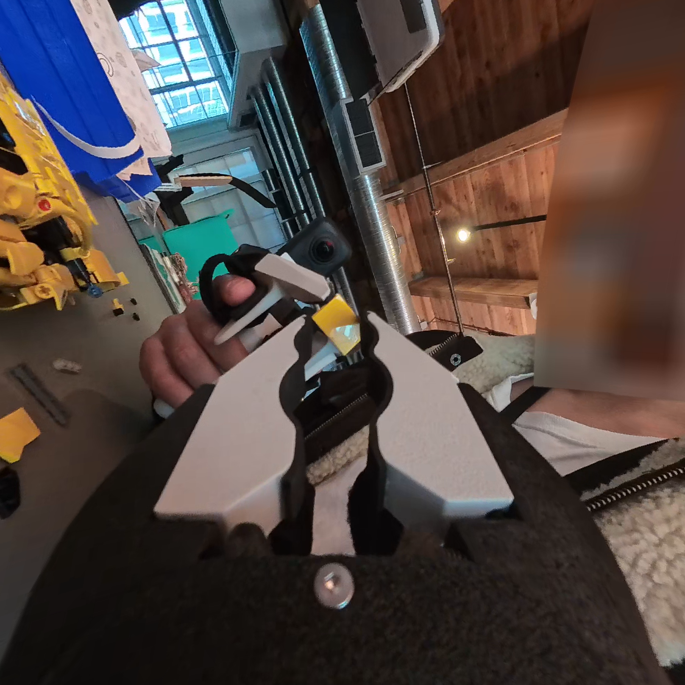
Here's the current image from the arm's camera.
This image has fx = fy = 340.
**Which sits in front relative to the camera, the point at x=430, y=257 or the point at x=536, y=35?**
point at x=536, y=35

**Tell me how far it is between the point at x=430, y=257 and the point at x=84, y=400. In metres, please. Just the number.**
4.58

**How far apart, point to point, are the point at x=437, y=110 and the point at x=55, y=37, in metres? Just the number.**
3.76

